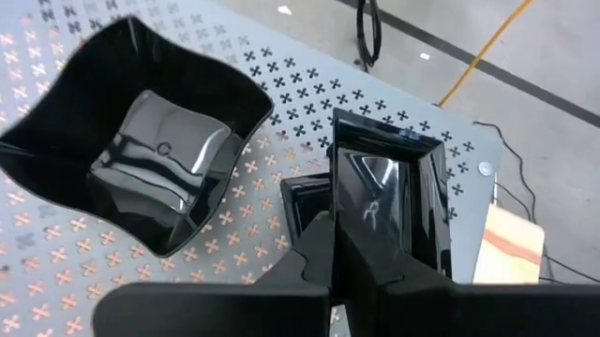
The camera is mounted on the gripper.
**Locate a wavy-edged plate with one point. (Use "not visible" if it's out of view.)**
(141, 160)

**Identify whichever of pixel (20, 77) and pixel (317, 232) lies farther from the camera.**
Pixel (20, 77).

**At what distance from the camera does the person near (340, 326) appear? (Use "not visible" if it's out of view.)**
not visible

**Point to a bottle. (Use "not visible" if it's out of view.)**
not visible

